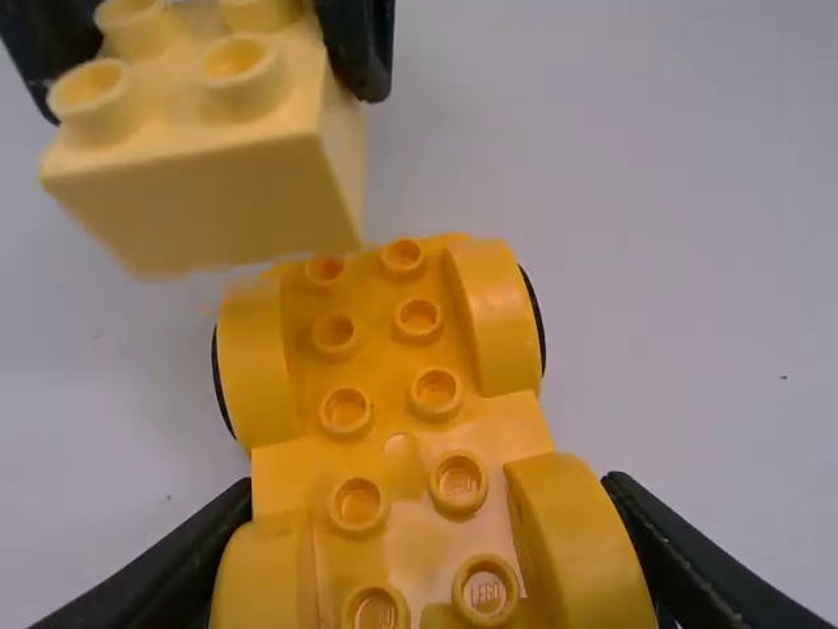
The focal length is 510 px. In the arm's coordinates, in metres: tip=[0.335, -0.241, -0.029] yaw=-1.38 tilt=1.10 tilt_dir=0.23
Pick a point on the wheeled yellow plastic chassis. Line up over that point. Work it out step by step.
Wheeled yellow plastic chassis: pixel (400, 438)
Going straight down, the gripper lands at: (432, 505)
Error right in the picture: about -0.004 m
Error up in the picture: about 0.007 m
Picture right, in the arm's axes = (cos(yaw), sin(yaw)) = (cos(-1.38), sin(-1.38)) = (0.190, -0.982)
Picture up, in the arm's axes = (-sin(yaw), cos(yaw)) = (0.982, 0.190)
Move = error right * picture right + error up * picture up = -0.004 * (0.190, -0.982) + 0.007 * (0.982, 0.190) = (0.006, 0.005) m
Target = tip + move = (0.335, -0.241) + (0.006, 0.005) = (0.341, -0.236) m
Length of the move = sqrt(0.006^2 + 0.005^2) = 0.008 m
Already lined up (within 0.02 m)? 0.008 < 0.02, so yes
